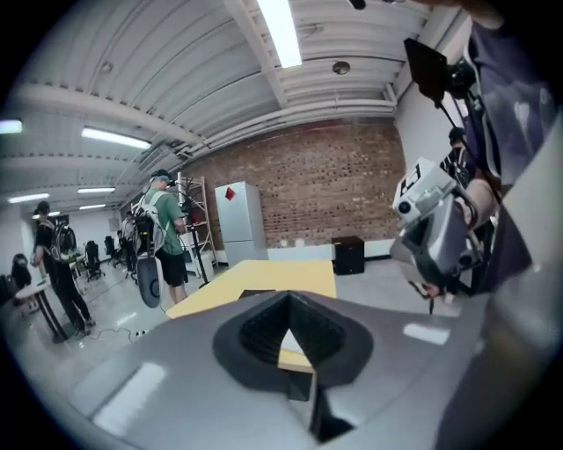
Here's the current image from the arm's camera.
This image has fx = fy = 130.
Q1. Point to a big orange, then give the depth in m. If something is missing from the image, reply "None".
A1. None

